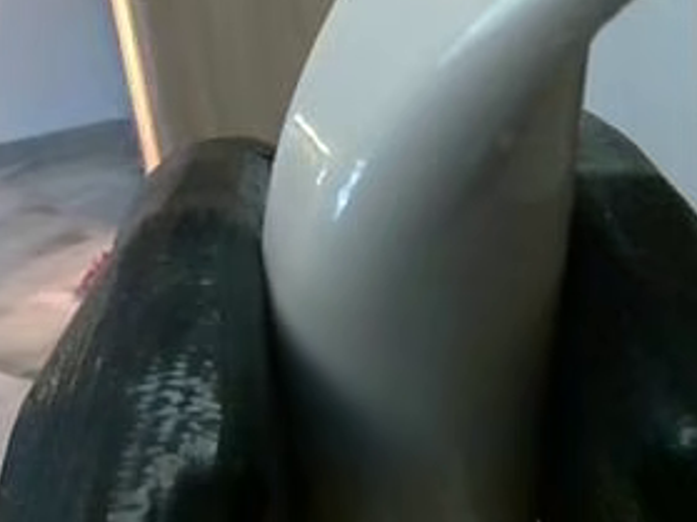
distance camera to the spot at pixel (393,520):
7.3 centimeters
the spot at pixel (358,283) depth:
6.1 centimeters
camera-to-spot at pixel (415,213) distance:
5.8 centimeters
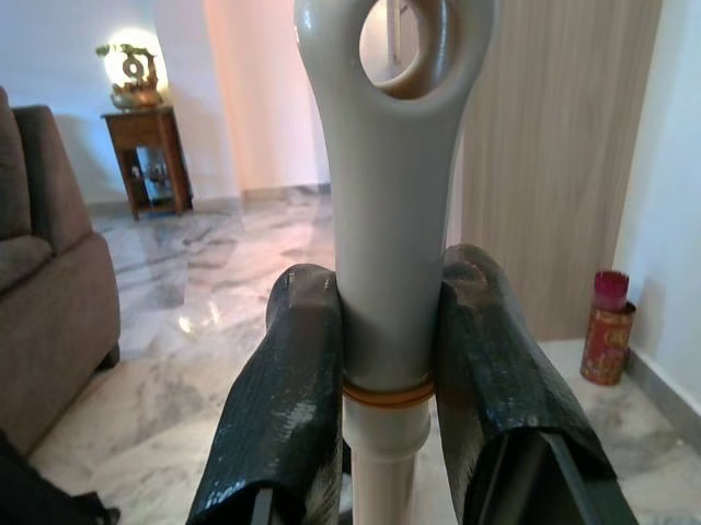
distance camera to the spot at pixel (440,321):
8.4 centimeters
the spot at pixel (652,409) depth:
107.0 centimeters
camera-to-spot at pixel (647,322) distance:
109.9 centimeters
